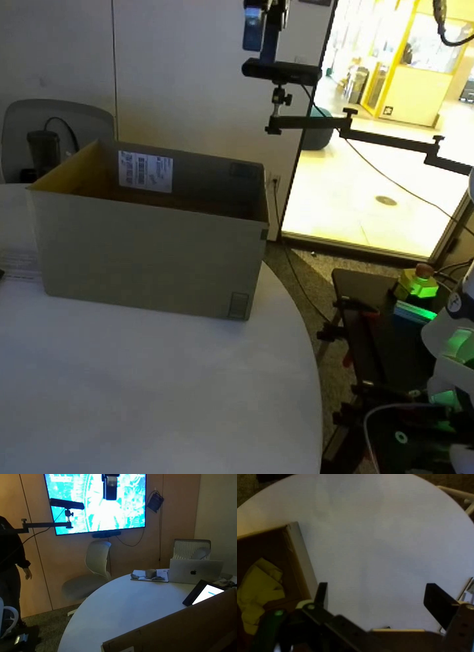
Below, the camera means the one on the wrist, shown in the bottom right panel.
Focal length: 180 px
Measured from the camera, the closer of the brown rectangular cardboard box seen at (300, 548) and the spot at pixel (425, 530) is the brown rectangular cardboard box seen at (300, 548).
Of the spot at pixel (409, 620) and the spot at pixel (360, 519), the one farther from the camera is the spot at pixel (409, 620).
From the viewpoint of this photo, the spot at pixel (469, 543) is 32.0 inches away.
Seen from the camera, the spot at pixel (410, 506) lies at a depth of 28.1 inches.
